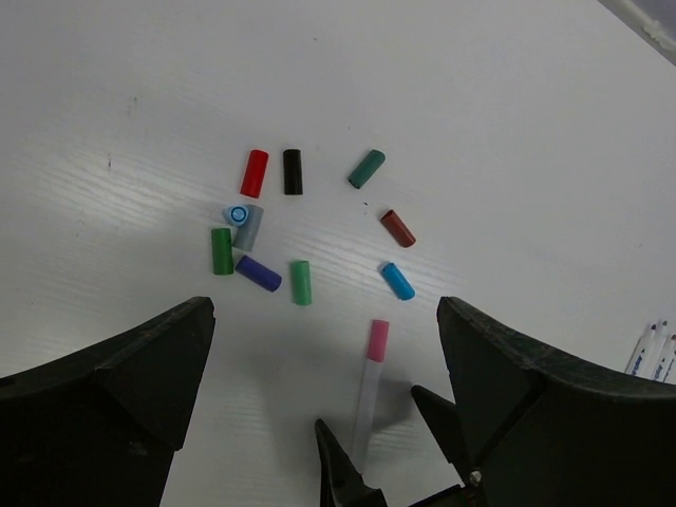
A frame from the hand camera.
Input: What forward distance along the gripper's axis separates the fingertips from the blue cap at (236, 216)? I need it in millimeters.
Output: 95
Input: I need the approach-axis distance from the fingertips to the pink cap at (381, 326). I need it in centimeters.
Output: 7.7
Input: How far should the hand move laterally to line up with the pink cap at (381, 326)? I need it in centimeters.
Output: 3.7 to the right
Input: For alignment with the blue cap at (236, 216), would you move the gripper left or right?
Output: left
